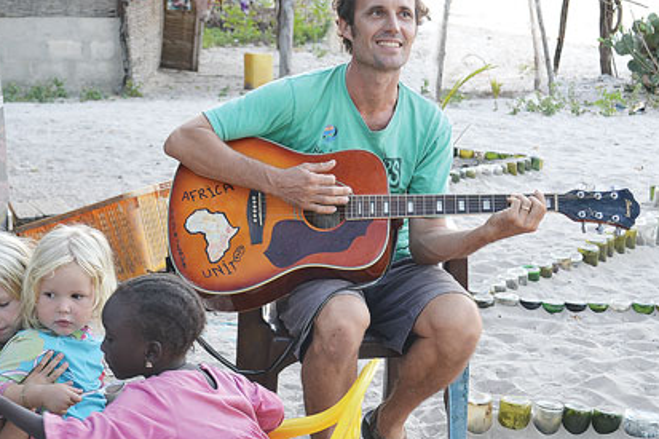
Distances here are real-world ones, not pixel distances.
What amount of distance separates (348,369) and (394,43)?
1.07 m

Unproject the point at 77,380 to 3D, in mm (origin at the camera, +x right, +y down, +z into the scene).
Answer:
(-620, 396, 2395)

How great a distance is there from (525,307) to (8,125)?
6232mm

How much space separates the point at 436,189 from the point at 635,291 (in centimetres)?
249

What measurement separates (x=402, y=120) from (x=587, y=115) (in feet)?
25.3

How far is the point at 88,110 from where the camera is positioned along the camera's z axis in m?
10.5

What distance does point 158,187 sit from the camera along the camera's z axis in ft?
16.4

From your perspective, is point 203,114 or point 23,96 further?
point 23,96

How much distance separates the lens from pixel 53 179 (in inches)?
286

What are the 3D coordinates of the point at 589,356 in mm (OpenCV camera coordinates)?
(1145, 605, 4353)

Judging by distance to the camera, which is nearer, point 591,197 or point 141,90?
point 591,197

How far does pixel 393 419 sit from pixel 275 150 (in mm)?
951

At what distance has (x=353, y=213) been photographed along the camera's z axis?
3153mm

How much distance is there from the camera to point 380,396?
3954 millimetres

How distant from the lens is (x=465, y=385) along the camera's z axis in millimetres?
3255

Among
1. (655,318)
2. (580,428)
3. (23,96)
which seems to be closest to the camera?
(580,428)

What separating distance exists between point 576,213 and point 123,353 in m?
1.67

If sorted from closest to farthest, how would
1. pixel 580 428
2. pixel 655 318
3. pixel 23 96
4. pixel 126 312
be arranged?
pixel 126 312 < pixel 580 428 < pixel 655 318 < pixel 23 96

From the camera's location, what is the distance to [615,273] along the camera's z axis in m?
5.64

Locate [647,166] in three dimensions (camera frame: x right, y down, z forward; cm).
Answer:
(257, -43, 806)

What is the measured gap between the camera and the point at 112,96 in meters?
12.0

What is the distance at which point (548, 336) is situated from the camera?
460 centimetres

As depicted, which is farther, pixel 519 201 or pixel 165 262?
pixel 165 262
